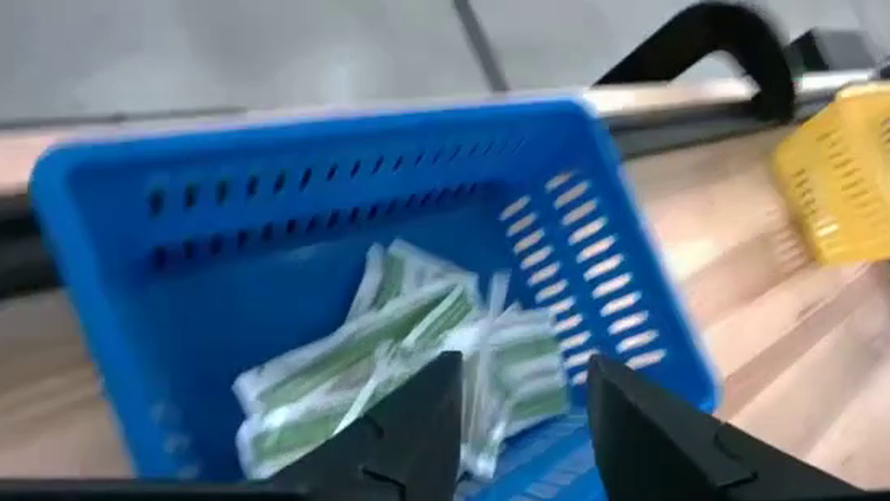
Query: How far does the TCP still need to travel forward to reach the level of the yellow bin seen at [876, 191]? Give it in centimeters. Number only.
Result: 22.7
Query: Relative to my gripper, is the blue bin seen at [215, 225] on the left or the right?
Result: left
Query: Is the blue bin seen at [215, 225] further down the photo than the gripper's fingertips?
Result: no
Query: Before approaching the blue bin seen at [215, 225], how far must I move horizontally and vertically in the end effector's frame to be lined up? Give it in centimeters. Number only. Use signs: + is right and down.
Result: [-8.1, -2.6]
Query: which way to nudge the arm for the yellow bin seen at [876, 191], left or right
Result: right
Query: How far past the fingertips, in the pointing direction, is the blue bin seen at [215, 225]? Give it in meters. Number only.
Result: 0.039
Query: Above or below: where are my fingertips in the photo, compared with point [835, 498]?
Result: above
